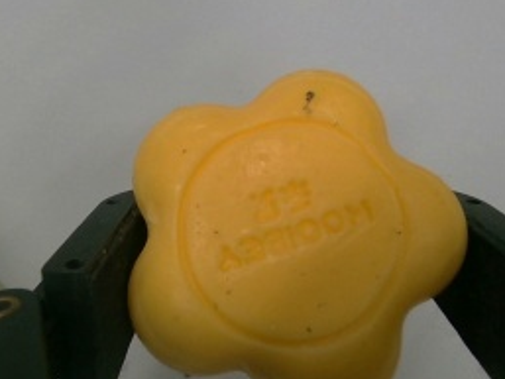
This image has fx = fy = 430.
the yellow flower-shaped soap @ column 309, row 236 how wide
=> The physical width of the yellow flower-shaped soap @ column 309, row 236 comes out to 0.058 metres.
